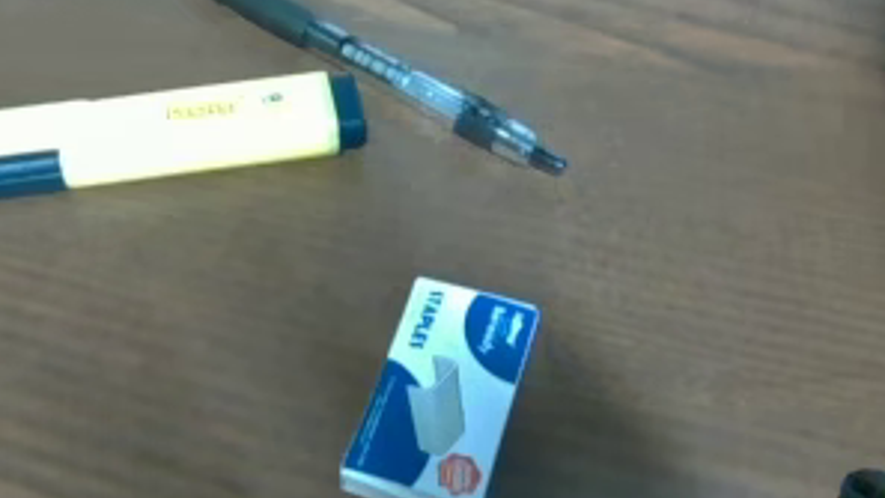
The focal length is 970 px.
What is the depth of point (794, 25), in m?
0.32
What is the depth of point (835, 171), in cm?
27.8
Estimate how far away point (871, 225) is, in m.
0.27
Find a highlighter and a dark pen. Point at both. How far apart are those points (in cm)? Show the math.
Highlighter: pixel (266, 120), depth ≈ 26.7 cm
Dark pen: pixel (478, 120), depth ≈ 27.9 cm
Gap in the image plane ≈ 5.9 cm
Depth gap = 27.9 − 26.7 = 1.2 cm
Distance = √(gap in the image plane² + depth gap²) = √(5.9² + 1.2²) = 6.0 cm
